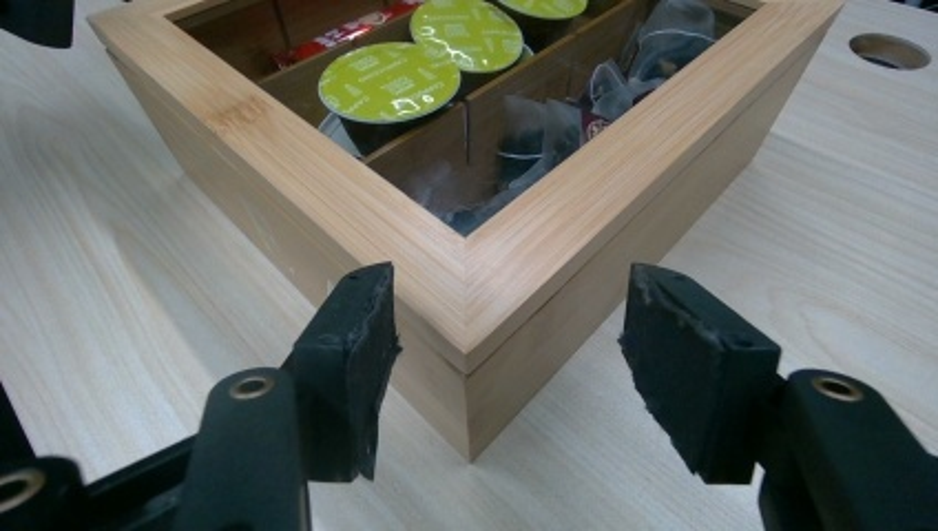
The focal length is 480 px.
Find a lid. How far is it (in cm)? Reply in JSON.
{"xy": [388, 82], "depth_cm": 17.8}
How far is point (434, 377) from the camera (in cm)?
13.5
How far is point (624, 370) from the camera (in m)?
0.20
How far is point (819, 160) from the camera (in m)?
0.27
